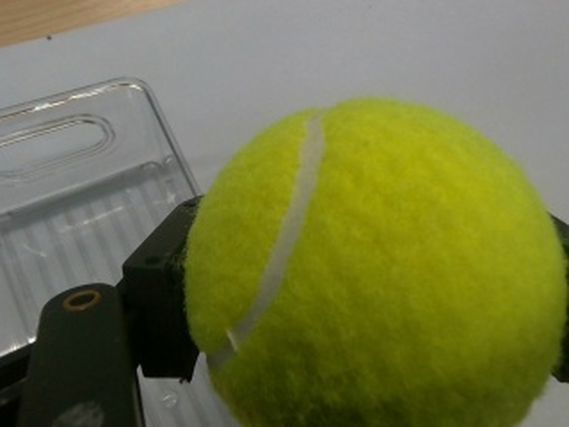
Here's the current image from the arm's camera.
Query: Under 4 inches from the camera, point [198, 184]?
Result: no
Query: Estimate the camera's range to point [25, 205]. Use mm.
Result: 218 millimeters
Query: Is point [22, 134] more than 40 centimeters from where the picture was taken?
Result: no
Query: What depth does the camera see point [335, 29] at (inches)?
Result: 11.7 inches
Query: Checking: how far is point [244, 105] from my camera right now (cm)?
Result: 26.5 centimeters
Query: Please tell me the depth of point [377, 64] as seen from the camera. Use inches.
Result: 11.5 inches
